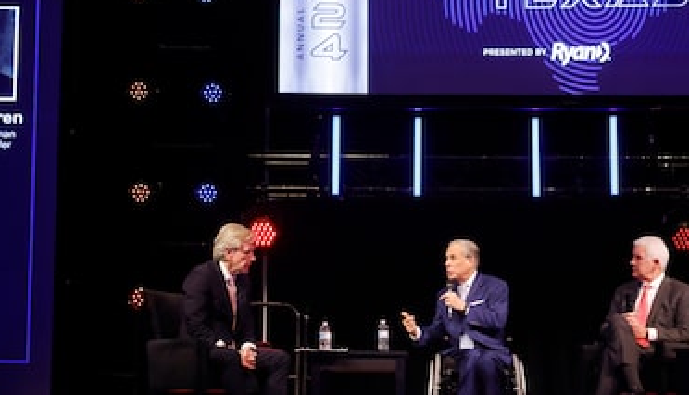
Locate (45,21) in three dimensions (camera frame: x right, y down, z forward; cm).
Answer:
(-152, -90, 753)

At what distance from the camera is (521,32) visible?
7.53 metres

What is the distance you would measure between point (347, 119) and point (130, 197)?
4.04 feet

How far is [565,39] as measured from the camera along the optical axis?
7.50 metres

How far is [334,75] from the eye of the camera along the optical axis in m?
7.63

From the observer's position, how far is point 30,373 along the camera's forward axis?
7.26m

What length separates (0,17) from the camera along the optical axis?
7549mm

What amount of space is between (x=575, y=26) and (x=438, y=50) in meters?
0.73

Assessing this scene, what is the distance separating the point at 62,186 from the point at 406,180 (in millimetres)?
1785

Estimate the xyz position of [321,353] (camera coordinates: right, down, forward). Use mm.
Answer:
(-116, 791, 7307)

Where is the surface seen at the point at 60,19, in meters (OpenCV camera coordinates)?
(-1.44, -0.91, 7.52)

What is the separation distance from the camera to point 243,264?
7.25 metres

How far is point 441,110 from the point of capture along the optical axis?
7637 millimetres

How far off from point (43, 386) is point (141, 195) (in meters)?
1.17

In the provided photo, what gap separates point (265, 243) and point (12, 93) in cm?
155

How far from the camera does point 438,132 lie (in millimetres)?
7929

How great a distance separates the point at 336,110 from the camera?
770cm

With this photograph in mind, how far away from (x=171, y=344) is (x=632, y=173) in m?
2.71
